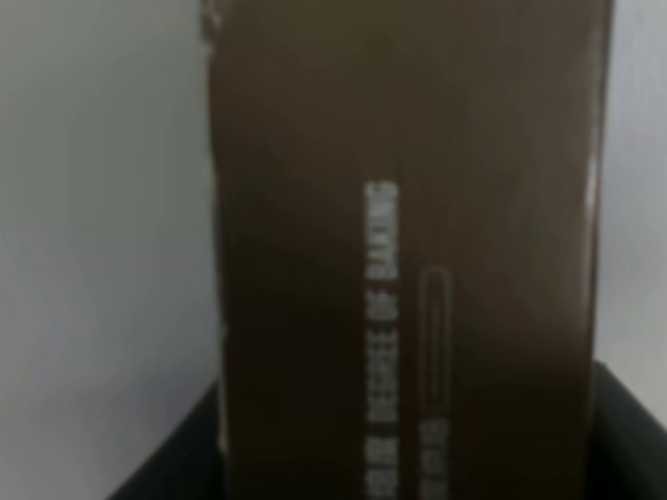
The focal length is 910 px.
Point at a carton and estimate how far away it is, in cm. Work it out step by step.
Location: (407, 140)
Opposite edges: (216, 200), (598, 200)
Apparent span = 598 - 216 = 382 px
True span ≈ 3.4 cm
Distance = focal length · true span / apparent span = 910 · 3.4 / 382 = 8.1 cm
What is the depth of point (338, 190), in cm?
8.2
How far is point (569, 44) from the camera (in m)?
0.08
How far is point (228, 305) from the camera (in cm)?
8.4
